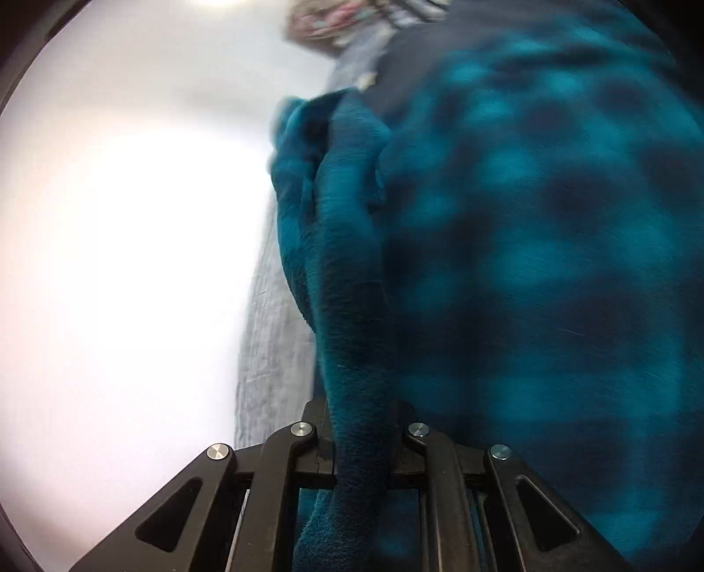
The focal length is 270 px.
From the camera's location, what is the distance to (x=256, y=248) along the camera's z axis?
595 millimetres

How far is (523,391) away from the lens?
0.272ft

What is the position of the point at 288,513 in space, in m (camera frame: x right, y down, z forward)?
(-0.015, 0.048, 0.047)

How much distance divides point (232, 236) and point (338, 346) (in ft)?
1.910

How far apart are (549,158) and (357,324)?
108 mm

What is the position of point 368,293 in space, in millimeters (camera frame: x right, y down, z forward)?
(5, -3, 86)

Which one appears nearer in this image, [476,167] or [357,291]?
[357,291]

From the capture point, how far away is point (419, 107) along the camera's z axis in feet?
0.534

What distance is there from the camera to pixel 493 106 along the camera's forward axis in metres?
0.109

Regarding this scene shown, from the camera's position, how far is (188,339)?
1.616 feet

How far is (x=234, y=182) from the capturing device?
0.575 metres

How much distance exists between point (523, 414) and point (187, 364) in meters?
0.583

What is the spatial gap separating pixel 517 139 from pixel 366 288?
4.18 inches

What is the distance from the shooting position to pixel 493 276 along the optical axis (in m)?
0.099

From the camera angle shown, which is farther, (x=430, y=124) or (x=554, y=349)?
(x=430, y=124)

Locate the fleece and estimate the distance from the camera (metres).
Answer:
(528,264), 0.086 metres

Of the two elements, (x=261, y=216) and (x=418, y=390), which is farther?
(x=261, y=216)

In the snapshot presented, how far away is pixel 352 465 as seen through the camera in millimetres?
67
